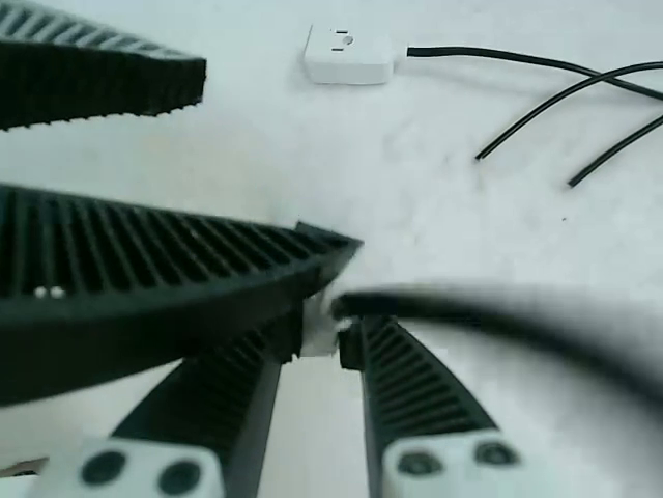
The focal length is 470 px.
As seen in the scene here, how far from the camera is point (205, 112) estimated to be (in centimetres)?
29.3

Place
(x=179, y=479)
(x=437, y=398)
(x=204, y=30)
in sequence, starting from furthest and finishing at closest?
(x=204, y=30) → (x=437, y=398) → (x=179, y=479)

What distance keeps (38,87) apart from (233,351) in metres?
0.066

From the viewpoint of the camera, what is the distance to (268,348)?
0.110m

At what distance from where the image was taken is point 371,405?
0.091m

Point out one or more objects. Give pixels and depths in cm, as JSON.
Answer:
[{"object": "small white two-prong plug", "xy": [312, 340], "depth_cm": 12.6}]

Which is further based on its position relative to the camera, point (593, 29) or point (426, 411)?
point (593, 29)

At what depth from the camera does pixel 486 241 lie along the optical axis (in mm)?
222

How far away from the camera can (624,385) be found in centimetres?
18.8

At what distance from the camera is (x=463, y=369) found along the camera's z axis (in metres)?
0.203

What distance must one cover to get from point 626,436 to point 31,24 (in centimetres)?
22.6

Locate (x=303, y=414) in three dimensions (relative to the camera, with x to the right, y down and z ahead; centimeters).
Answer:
(-1.7, 7.4, 21.1)

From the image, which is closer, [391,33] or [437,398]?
[437,398]

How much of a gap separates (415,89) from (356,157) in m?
0.052

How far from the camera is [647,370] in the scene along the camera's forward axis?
0.188 m

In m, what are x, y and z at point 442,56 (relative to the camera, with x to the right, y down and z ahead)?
(0.058, -0.110, 0.268)

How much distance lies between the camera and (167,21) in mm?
334
